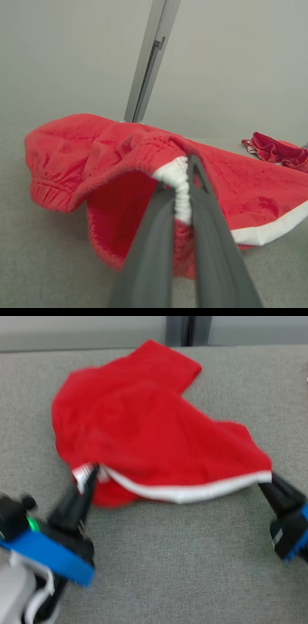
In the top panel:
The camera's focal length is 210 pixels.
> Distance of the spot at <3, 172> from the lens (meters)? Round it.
0.25 m
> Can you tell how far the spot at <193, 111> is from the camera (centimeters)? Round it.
75 cm
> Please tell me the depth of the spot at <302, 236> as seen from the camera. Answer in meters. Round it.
0.26 m
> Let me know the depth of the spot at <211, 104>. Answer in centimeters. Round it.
76 cm
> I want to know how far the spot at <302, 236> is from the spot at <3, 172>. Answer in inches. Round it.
15 in
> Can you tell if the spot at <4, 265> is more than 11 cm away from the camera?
Yes
